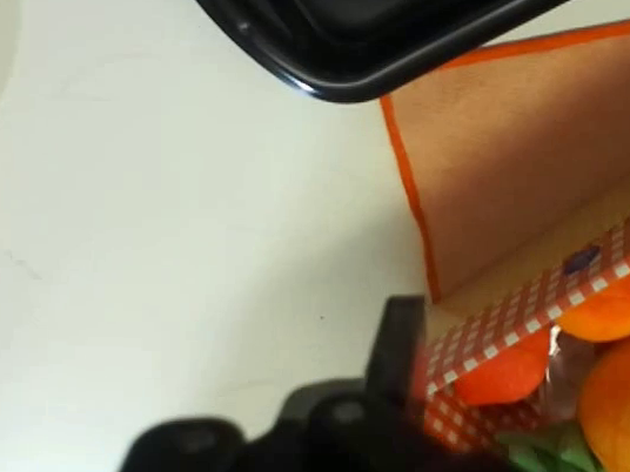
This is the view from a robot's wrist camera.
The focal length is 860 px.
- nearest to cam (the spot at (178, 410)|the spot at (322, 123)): spot at (322, 123)
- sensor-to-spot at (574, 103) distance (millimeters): 381
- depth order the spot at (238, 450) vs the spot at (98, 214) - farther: spot at (98, 214)
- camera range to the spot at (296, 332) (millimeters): 487
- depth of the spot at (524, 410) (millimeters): 450
